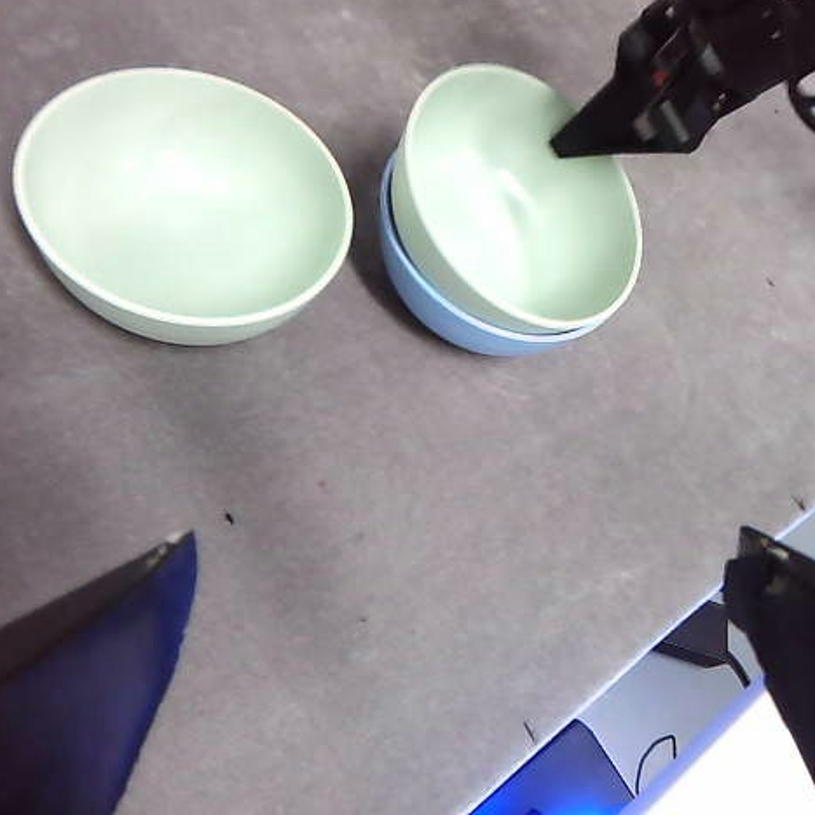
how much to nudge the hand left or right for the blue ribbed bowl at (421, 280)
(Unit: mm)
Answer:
22 millimeters left
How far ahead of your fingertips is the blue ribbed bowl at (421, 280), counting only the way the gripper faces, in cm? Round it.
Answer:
26 centimeters
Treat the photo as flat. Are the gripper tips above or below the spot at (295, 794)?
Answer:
Above
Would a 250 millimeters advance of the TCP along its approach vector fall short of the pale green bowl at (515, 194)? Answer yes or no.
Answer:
Yes
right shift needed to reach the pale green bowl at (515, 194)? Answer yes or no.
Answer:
Yes
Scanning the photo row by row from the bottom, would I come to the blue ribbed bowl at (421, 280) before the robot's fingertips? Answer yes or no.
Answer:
No
